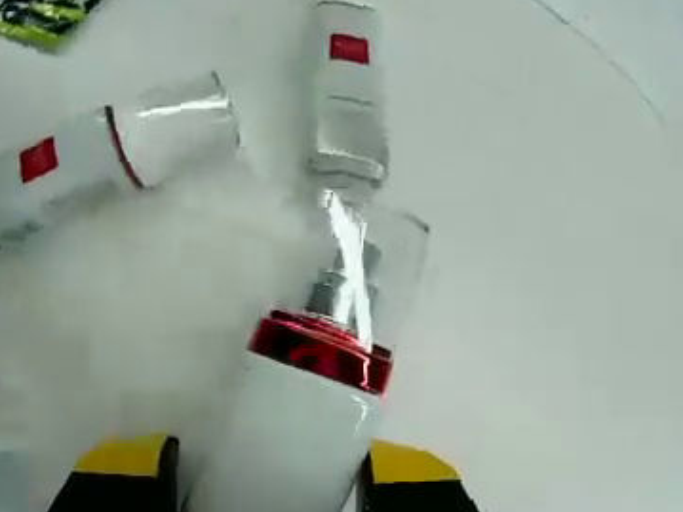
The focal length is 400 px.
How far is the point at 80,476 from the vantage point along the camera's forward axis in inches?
2.68

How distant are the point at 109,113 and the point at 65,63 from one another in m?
0.08

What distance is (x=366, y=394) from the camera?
3.75 inches

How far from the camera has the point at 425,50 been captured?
185mm

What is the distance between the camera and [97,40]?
0.514ft

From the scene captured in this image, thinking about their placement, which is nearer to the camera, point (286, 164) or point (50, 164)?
point (50, 164)

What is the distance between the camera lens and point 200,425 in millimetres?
120

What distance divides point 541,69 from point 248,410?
0.768 feet

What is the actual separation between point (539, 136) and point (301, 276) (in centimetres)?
14.2

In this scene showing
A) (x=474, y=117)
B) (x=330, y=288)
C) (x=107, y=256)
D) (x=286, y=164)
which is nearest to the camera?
(x=330, y=288)

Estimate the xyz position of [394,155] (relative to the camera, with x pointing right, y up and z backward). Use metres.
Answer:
(0.023, 0.041, -0.162)

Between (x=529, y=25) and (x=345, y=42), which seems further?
(x=529, y=25)

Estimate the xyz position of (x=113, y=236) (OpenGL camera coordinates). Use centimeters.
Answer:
(-8.4, 0.7, -13.1)

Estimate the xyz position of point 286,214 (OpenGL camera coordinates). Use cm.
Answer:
(-2.0, 1.5, -14.6)

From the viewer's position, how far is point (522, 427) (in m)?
0.14

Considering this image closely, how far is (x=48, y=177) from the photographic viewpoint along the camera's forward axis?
0.10 metres

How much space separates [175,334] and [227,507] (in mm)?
66

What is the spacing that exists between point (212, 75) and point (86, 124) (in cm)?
4.9

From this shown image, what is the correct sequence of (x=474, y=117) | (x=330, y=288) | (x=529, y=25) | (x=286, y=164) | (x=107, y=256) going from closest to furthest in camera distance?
(x=330, y=288), (x=107, y=256), (x=286, y=164), (x=474, y=117), (x=529, y=25)

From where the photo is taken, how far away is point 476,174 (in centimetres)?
16.7

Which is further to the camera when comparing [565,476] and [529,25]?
[529,25]

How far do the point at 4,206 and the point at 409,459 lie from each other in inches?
5.93

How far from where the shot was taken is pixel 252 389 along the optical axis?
88 mm
